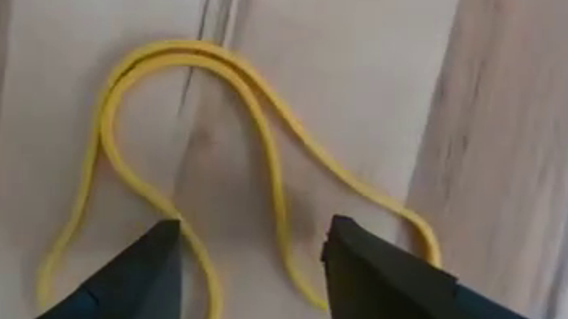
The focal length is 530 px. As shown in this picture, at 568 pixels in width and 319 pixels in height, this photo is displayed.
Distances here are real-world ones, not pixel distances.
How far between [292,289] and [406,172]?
0.036 meters

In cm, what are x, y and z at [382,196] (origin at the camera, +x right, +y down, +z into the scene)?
(2.1, 0.8, 11.8)

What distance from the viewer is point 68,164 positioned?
105 mm

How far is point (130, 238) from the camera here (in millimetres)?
110

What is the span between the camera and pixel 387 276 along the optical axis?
8.0 centimetres

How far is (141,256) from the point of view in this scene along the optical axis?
0.080 meters

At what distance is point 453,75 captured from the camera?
11.6 cm

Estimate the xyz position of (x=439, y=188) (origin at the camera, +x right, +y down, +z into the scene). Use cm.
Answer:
(3.3, 0.6, 12.0)

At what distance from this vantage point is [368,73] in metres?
0.112

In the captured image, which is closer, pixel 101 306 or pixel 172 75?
pixel 101 306

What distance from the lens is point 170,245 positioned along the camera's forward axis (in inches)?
3.42

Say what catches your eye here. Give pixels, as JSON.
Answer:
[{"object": "yellow rubber band", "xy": [272, 167]}]

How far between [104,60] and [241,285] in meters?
0.057

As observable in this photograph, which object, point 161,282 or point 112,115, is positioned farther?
point 112,115

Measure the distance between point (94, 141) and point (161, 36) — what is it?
0.083 feet

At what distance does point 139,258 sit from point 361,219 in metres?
0.055

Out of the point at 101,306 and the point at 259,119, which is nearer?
the point at 101,306

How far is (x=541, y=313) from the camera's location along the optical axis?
13.1 cm
